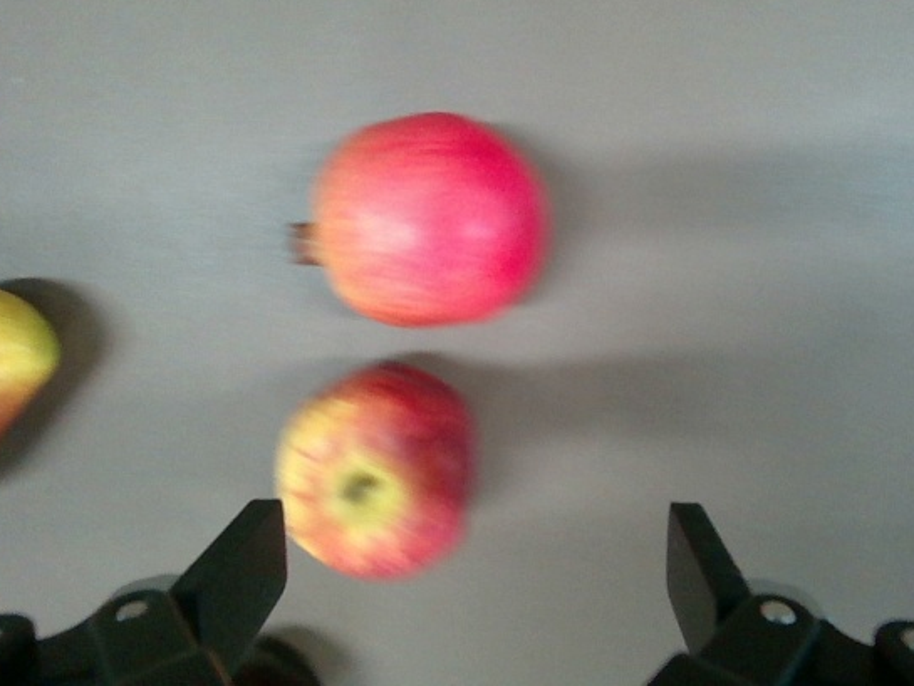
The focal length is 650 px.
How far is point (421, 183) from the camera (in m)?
0.189
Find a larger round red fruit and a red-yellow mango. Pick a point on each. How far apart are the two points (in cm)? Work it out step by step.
Larger round red fruit: at (428, 217), depth ≈ 19.0 cm
Red-yellow mango: at (5, 368), depth ≈ 23.3 cm
Gap across the image ≈ 16.7 cm
Depth gap = 23.3 - 19.0 = 4.3 cm
Distance = √(gap across the image² + depth gap²) = √(16.7² + 4.3²) = 17.2 cm
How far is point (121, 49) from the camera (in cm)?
25.5
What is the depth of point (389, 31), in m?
0.251
